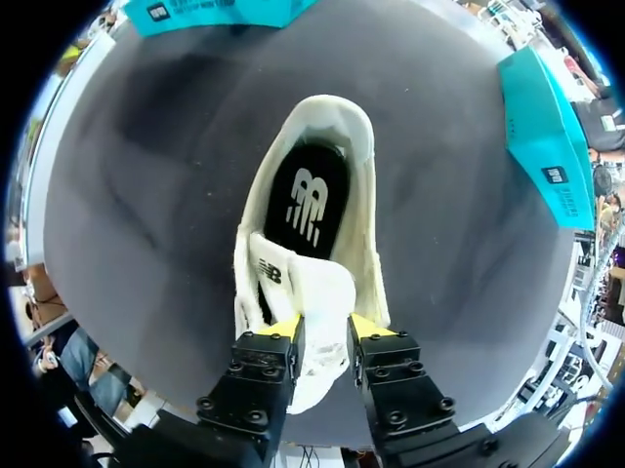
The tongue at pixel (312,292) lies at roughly 10 cm from the camera.
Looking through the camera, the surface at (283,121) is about 19 cm away.
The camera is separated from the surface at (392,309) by 22 cm.
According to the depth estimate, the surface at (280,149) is 11 cm from the camera.
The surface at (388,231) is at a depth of 21 cm.
